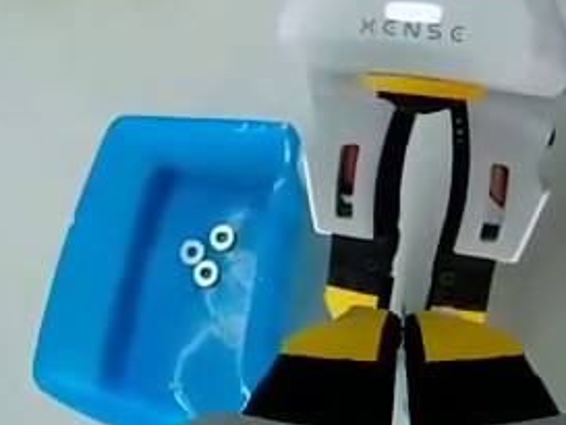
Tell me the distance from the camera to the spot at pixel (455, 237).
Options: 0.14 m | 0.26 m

0.14 m

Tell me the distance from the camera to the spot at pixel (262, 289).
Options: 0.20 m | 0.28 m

0.20 m

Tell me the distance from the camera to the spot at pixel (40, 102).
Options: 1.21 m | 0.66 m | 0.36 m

0.36 m

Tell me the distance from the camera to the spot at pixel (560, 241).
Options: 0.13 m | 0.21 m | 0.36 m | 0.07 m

0.21 m

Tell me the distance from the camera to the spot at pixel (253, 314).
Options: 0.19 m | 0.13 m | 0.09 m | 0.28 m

0.19 m

